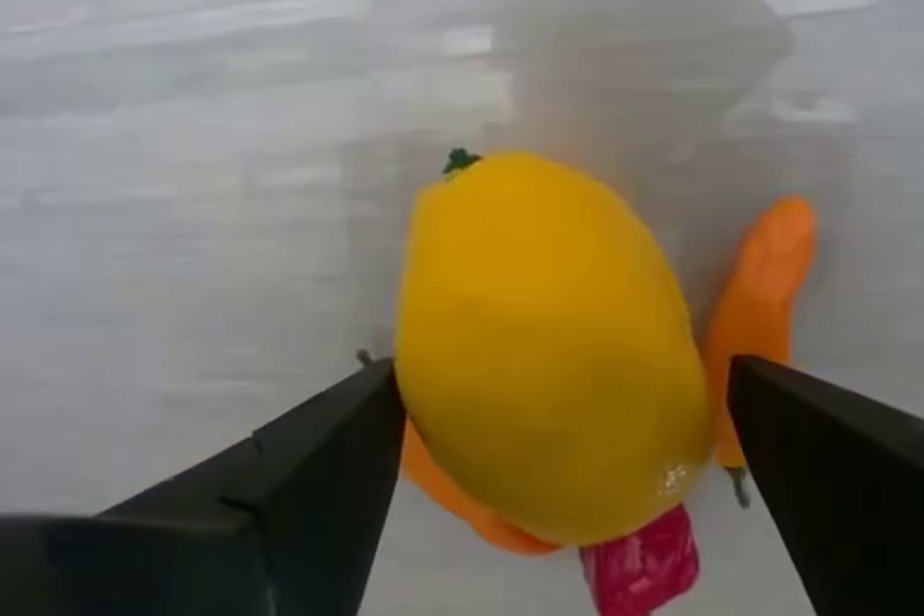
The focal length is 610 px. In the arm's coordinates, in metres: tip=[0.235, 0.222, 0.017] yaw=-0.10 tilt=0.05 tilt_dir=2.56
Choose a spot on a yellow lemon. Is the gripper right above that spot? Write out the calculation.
Yellow lemon: at (548, 347)
Where the gripper would land: (564, 391)
Error right in the image: about -0.004 m
Error up in the image: about 0.016 m
Image right, in the arm's axes = (cos(yaw), sin(yaw)) = (cos(-0.10), sin(-0.10)) = (0.995, -0.100)
Image up, in the arm's axes = (-sin(yaw), cos(yaw)) = (0.100, 0.995)
Move = error right * image right + error up * image up = -0.004 * (0.995, -0.100) + 0.016 * (0.100, 0.995) = (-0.002, 0.016) m
Target = tip + move = (0.235, 0.222) + (-0.002, 0.016) = (0.233, 0.238) m
Distance to move = sqrt((-0.002)^2 + 0.016^2) = 0.016 m
Lined up (within 0.02 m)? 0.016 < 0.02, so yes
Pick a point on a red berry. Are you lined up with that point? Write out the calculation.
Red berry: at (642, 560)
Where the gripper would land: (564, 391)
Error right in the image: about 0.017 m
Error up in the image: about -0.038 m
Image right, in the arm's axes = (cos(yaw), sin(yaw)) = (cos(-0.10), sin(-0.10)) = (0.995, -0.100)
Image up, in the arm's axes = (-sin(yaw), cos(yaw)) = (0.100, 0.995)
Move = error right * image right + error up * image up = 0.017 * (0.995, -0.100) + (-0.038) * (0.100, 0.995) = (0.013, -0.040) m
Target = tip + move = (0.235, 0.222) + (0.013, -0.040) = (0.248, 0.182) m
Distance to move = sqrt(0.013^2 + (-0.040)^2) = 0.042 m
Lined up (within 0.02 m)? 0.042 >= 0.02, so no
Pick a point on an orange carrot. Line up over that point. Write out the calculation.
Orange carrot: at (756, 317)
Where the gripper would land: (564, 391)
Error right in the image: about 0.036 m
Error up in the image: about 0.011 m
Image right, in the arm's axes = (cos(yaw), sin(yaw)) = (cos(-0.10), sin(-0.10)) = (0.995, -0.100)
Image up, in the arm's axes = (-sin(yaw), cos(yaw)) = (0.100, 0.995)
Move = error right * image right + error up * image up = 0.036 * (0.995, -0.100) + 0.011 * (0.100, 0.995) = (0.037, 0.007) m
Target = tip + move = (0.235, 0.222) + (0.037, 0.007) = (0.272, 0.229) m
Distance to move = sqrt(0.037^2 + 0.007^2) = 0.038 m
Lined up to begin with (within 0.02 m)? 0.038 >= 0.02, so no
